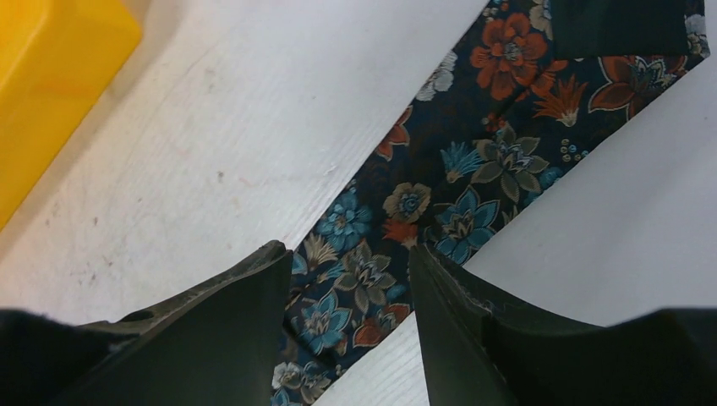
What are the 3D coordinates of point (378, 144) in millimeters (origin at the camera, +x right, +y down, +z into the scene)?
(11, -29, 184)

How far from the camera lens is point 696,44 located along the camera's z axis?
143 millimetres

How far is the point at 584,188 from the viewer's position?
163 millimetres

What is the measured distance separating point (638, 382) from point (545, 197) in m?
0.147

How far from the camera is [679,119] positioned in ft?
0.493

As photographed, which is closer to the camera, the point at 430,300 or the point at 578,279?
the point at 430,300

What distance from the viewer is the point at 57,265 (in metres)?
0.264

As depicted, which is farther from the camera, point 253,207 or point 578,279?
point 253,207

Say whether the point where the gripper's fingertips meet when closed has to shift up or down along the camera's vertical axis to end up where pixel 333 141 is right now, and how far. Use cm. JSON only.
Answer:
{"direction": "up", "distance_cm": 5.0}

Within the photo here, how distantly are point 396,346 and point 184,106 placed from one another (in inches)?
7.22

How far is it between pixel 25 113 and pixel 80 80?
0.032m

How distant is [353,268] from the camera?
0.191m

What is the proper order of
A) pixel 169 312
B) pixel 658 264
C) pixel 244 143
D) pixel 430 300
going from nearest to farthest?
pixel 169 312
pixel 430 300
pixel 658 264
pixel 244 143

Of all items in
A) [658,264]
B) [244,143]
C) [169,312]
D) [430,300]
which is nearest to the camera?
[169,312]

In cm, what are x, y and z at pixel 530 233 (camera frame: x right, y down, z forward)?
(8.2, 1.4, 17.2)

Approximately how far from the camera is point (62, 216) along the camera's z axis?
0.256 m

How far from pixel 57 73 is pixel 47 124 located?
0.143 feet

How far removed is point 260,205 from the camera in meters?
0.211

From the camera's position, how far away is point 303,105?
0.641 feet

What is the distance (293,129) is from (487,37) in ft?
0.343

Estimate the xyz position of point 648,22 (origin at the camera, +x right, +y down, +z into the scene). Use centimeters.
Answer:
(11.5, -7.1, 14.3)

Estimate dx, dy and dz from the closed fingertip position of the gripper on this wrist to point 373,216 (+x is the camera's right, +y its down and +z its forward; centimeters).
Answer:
(1.2, -1.1, 3.9)

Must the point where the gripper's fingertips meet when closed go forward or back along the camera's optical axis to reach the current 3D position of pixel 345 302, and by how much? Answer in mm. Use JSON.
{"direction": "forward", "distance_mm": 43}

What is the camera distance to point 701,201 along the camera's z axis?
0.500 ft

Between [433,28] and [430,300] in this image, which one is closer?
[430,300]

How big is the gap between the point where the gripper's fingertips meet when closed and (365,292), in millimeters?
50

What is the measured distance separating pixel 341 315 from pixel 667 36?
188 mm
